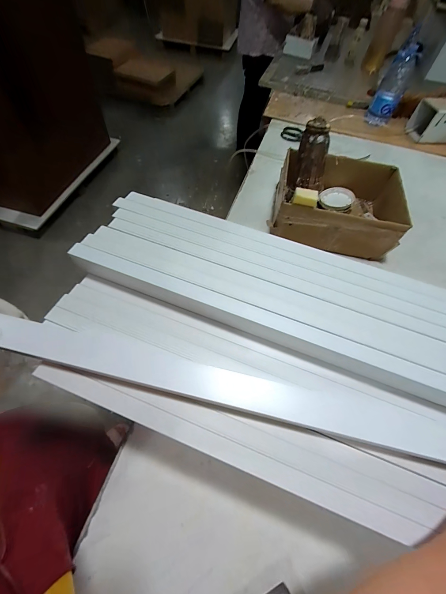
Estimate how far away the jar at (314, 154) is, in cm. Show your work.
Endpoints: (319, 117), (306, 189)
Actual span ≈ 17.8 cm
Span in the image = √((319 − 306)² + (189 − 117)²) = 73 px
Focal length ≈ 250 px
Distance = focal length × actual span / span in the image = 250 × 17.8 / 73 = 61.0 cm
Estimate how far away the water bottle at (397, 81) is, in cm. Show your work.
Endpoints: (421, 26), (374, 125)
Actual span ≈ 42.8 cm
Span in the image = √((421 − 374)² + (125 − 26)²) = 110 px
Distance = focal length × actual span / span in the image = 250 × 42.8 / 110 = 97.3 cm
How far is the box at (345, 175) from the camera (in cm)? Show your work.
Endpoints: (274, 195), (411, 222)
Actual span ≈ 39.1 cm
Span in the image = √((411 − 274)² + (222 − 195)²) = 140 px
Distance = focal length × actual span / span in the image = 250 × 39.1 / 140 = 69.8 cm
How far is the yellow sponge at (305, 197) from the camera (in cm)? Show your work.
Endpoints: (293, 194), (318, 200)
Actual span ≈ 6.1 cm
Span in the image = √((318 − 293)² + (200 − 194)²) = 26 px
Distance = focal length × actual span / span in the image = 250 × 6.1 / 26 = 58.7 cm
